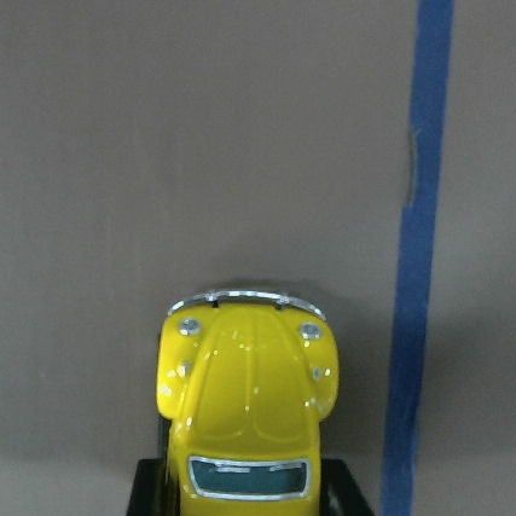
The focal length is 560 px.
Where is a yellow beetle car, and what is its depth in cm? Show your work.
Location: (248, 357)
Edge pixels: (168, 435), (318, 435)
Span in pixels = 318 - 168 = 150 px
Real span ~ 3.7 cm
Distance from the camera = focal length * real span / span in pixels = 560 * 3.7 / 150 = 13.8 cm
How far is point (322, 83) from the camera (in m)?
0.157
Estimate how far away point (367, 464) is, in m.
0.176
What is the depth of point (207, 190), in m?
0.161
